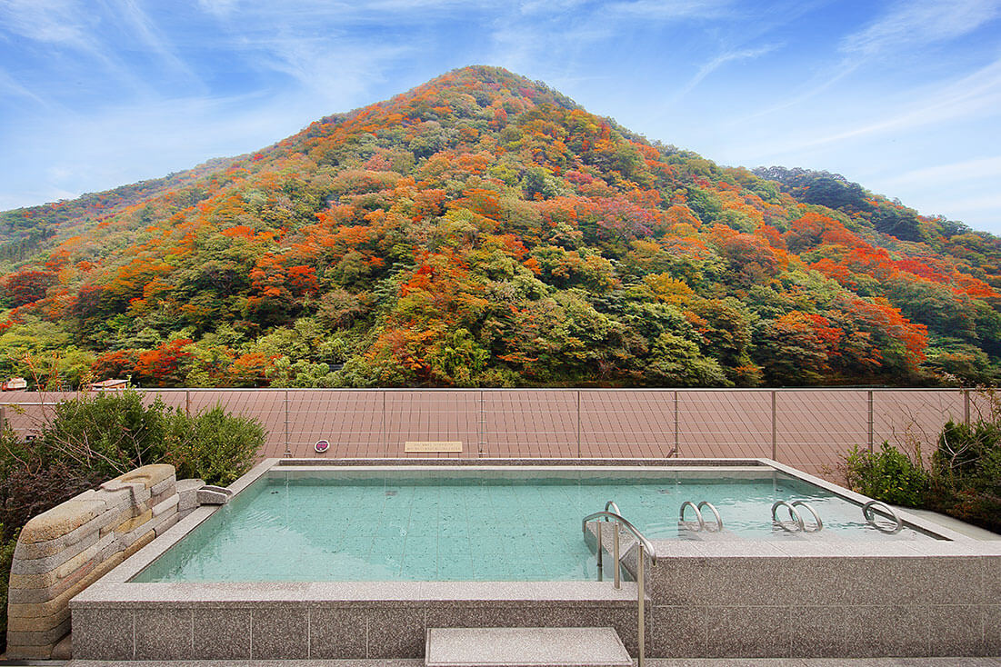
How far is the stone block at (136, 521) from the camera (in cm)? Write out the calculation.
Endpoints: (116, 531), (151, 511)
Physical size: about 32.3 cm
Size in the image = sqrt((151 - 116)^2 + (531 - 511)^2) = 40 px
Focal length: about 490 px
Depth = focal length * physical size / size in the image = 490 * 32.3 / 40 = 395.7 cm
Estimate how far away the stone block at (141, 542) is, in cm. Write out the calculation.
Endpoints: (124, 554), (155, 532)
Physical size: about 30.1 cm
Size in the image = sqrt((155 - 124)^2 + (554 - 532)^2) = 38 px
Depth = focal length * physical size / size in the image = 490 * 30.1 / 38 = 388.1 cm
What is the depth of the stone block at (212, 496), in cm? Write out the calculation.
Endpoints: (196, 494), (231, 494)
Physical size: about 34.4 cm
Size in the image = 231 - 196 = 35 px
Depth = focal length * physical size / size in the image = 490 * 34.4 / 35 = 481.6 cm
